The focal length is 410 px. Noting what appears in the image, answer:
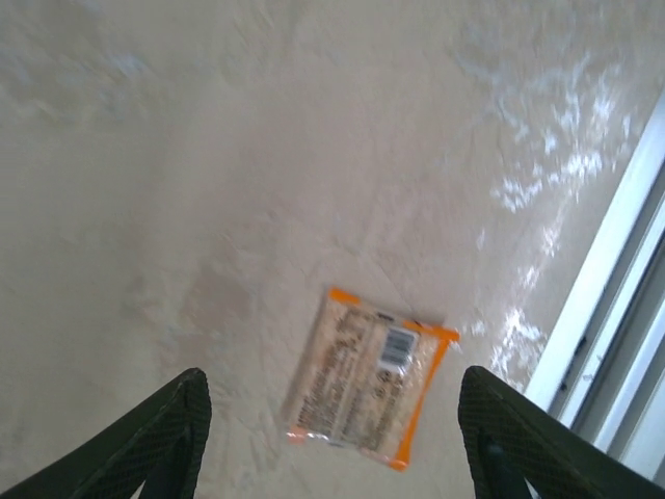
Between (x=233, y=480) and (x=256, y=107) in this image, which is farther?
(x=233, y=480)

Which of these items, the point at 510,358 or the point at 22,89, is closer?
the point at 510,358

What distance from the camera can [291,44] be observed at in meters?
0.241

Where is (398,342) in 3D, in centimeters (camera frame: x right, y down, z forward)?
(4.0, 5.5, 23.1)

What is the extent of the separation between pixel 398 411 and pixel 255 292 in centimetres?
11.1

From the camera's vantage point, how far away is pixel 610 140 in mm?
226

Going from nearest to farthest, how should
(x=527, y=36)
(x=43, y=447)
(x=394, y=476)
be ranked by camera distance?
(x=527, y=36) → (x=394, y=476) → (x=43, y=447)

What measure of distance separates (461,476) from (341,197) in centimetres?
18.9

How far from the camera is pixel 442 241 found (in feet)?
0.787

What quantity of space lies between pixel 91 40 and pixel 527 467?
31.1 cm

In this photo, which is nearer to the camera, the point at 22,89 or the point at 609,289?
the point at 609,289

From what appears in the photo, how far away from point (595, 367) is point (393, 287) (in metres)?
0.128

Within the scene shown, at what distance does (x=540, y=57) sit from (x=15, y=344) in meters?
0.382

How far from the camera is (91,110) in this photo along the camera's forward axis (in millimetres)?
257

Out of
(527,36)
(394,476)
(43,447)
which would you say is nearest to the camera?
(527,36)

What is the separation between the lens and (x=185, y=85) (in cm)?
24.9

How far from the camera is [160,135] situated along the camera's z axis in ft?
0.832

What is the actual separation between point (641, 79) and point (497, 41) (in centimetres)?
8.1

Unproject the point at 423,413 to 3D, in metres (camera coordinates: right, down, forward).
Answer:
(0.059, 0.103, 0.249)

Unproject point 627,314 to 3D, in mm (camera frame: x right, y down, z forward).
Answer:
(175, 39, 234)

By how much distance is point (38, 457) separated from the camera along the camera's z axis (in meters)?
0.281

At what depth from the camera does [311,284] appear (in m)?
0.250

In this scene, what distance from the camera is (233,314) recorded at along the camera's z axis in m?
0.257
